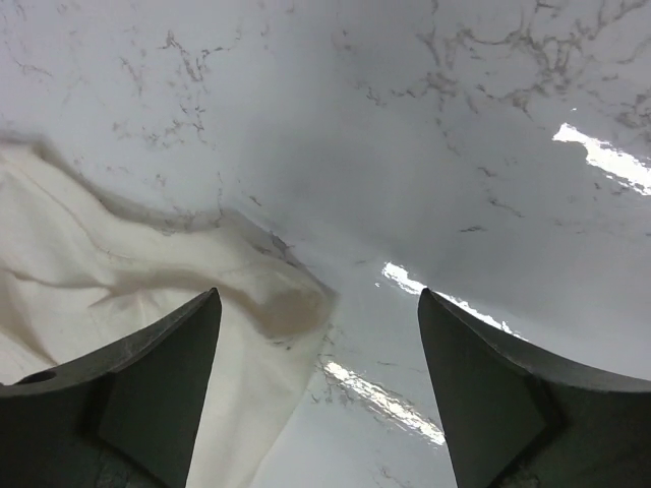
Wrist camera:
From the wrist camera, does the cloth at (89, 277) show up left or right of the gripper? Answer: left
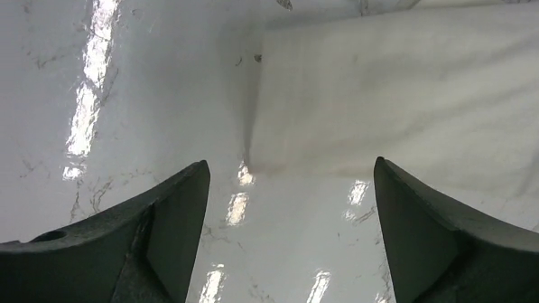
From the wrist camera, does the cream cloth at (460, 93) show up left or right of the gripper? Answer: right
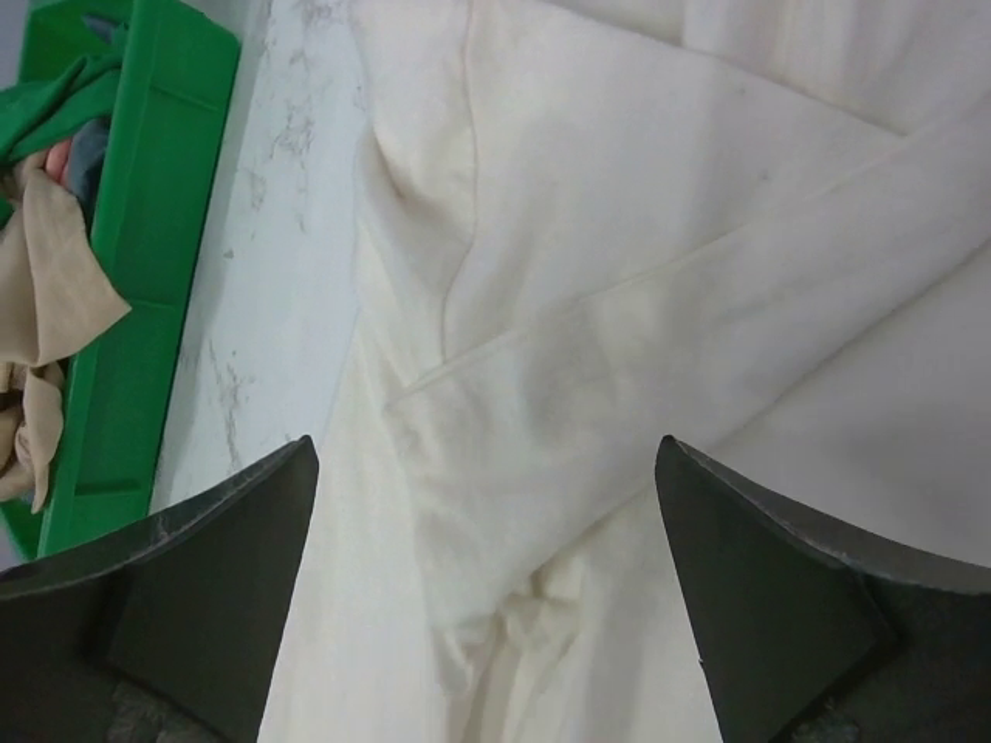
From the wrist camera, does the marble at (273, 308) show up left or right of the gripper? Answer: left
